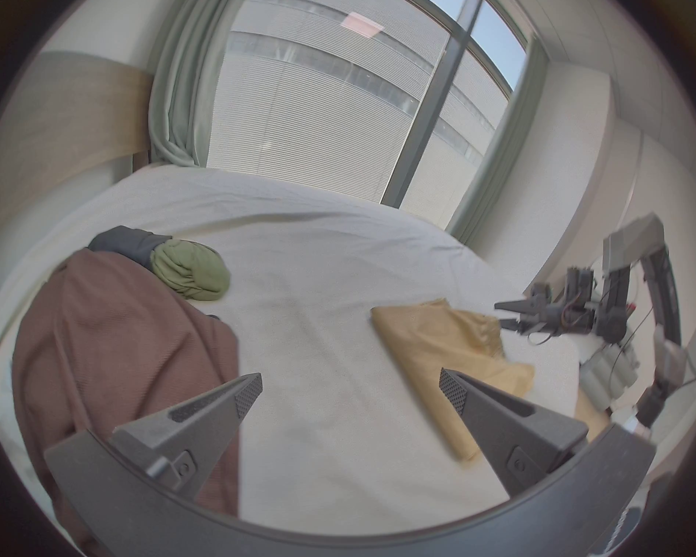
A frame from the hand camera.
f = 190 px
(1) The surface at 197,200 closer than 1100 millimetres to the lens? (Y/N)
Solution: Y
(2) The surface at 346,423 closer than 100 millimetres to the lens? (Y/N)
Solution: N
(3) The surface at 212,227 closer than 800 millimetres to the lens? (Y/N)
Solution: Y
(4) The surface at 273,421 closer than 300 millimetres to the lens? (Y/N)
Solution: Y
